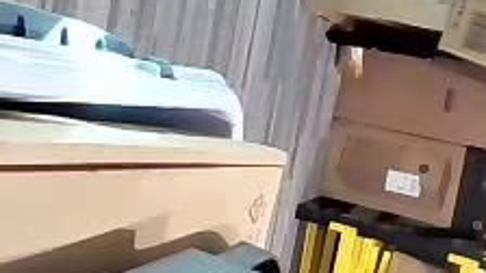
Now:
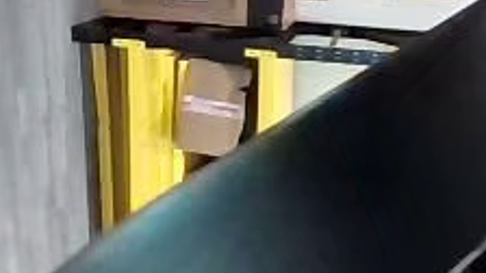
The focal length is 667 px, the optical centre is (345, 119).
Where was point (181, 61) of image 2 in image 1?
[384, 252]
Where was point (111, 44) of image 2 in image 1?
[327, 226]
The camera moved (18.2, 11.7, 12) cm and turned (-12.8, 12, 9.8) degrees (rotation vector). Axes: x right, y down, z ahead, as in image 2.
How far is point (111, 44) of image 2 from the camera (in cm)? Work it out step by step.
Same point in image 1: (327, 226)
Lens distortion: small
Without the rotation = (327, 226) rotated by (12.8, -12, -9.8) degrees = (192, 91)
Shift in x = 192 - 111 = 81 px
Pixels from centre = 192 - 345 = -153 px
Depth = (focal length * move right - pixels from centre * move ahead) / shift = (667 * 18.2 - (-153) * 12) / 81 = (12139.4 - (-1836)) / 81 = 13975.4 / 81 = 172.5 cm
